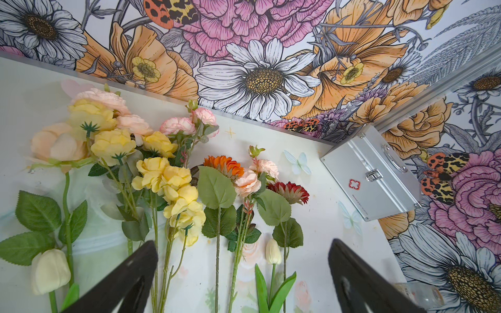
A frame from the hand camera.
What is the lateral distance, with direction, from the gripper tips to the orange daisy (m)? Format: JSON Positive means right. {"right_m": -0.039}
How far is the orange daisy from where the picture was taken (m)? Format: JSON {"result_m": 0.344}
